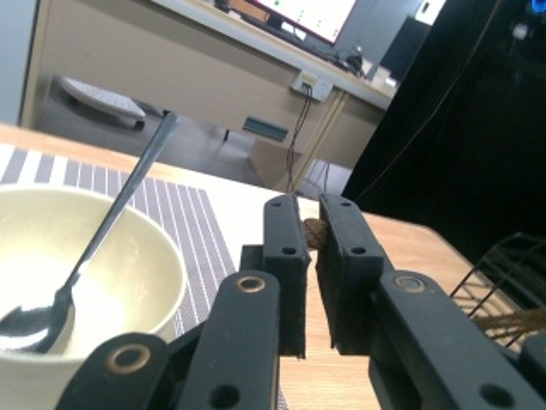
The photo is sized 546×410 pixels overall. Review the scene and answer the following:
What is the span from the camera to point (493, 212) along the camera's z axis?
1.402 metres

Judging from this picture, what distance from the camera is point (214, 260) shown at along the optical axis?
1.142 feet

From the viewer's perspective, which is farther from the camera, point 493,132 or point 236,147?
point 236,147

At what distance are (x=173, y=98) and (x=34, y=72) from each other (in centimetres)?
46.7

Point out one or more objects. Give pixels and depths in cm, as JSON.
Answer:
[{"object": "black spoon", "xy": [63, 299], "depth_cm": 19.6}]

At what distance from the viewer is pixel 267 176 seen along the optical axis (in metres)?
2.109

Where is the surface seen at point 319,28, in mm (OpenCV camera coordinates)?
(234, -885, 1851)

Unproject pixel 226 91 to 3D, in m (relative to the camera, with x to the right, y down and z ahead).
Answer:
(-0.191, -0.461, 1.504)

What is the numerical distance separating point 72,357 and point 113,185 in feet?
0.861

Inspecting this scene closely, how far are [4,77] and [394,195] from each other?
153.9 cm

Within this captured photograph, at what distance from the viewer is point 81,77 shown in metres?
1.309

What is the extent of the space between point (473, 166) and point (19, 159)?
157.8 cm

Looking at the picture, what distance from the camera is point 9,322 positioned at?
18.2 cm

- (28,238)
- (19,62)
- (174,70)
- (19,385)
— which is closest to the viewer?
(19,385)

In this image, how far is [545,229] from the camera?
123.6 cm

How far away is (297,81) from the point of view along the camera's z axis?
1564 millimetres

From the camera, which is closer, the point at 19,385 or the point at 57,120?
the point at 19,385

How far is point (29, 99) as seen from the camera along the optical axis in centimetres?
127.0
